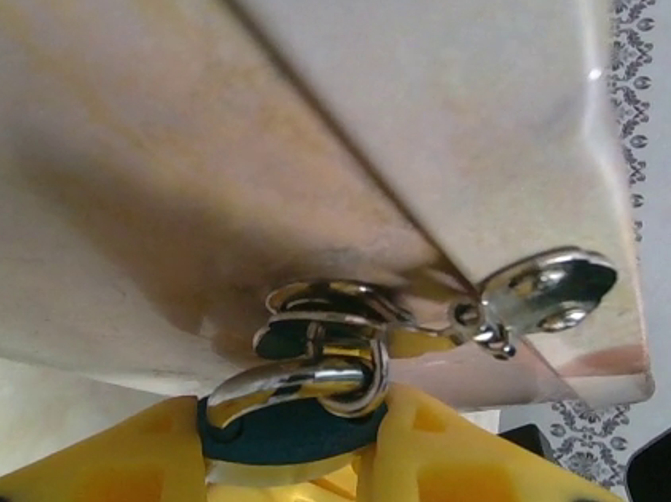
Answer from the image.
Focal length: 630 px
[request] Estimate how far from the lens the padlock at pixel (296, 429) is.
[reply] Depth: 7.6 centimetres.
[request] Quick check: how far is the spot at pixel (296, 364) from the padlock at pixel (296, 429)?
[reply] Around 0.9 centimetres, point to point.
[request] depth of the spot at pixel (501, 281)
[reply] Somewhere near 7.1 centimetres.
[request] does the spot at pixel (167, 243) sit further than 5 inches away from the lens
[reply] nope
